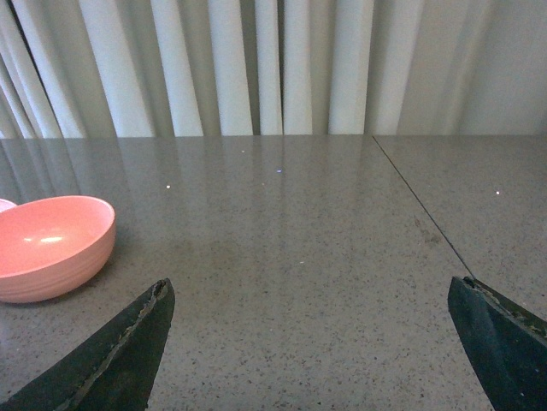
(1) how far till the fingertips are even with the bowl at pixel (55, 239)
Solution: Around 23.8 centimeters.
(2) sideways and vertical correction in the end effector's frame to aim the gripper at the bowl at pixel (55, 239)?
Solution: Left 25.6 centimeters and down 15.1 centimeters.
